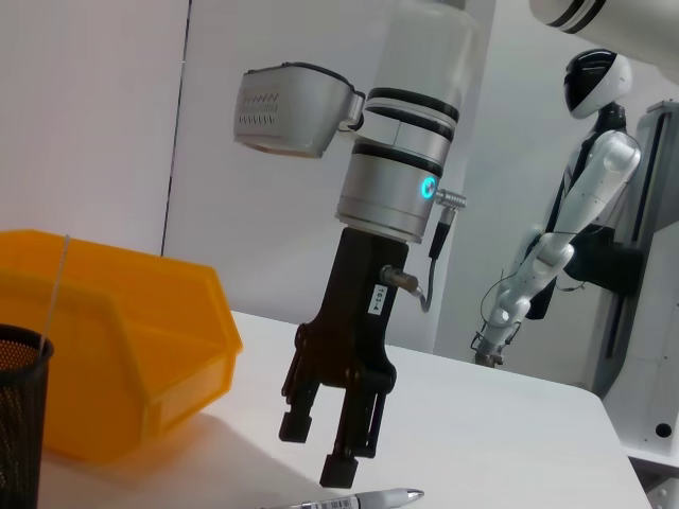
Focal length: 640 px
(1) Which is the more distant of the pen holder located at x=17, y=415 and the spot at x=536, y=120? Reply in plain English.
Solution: The spot at x=536, y=120, I'd say.
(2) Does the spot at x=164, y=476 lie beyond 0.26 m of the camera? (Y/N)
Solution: Y
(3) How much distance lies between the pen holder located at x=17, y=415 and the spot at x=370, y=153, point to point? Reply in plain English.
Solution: Estimated: 0.228 m.
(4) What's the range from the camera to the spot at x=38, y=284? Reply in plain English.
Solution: Somewhere near 0.412 m.
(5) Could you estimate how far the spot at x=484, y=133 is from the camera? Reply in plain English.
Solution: I'd estimate 2.449 m.
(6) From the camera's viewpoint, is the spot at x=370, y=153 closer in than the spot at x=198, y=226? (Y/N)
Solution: Y
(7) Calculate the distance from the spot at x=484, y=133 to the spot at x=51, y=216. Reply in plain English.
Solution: Straight line: 2.021 m.
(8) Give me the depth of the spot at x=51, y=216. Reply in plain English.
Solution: Roughly 0.673 m from the viewpoint.
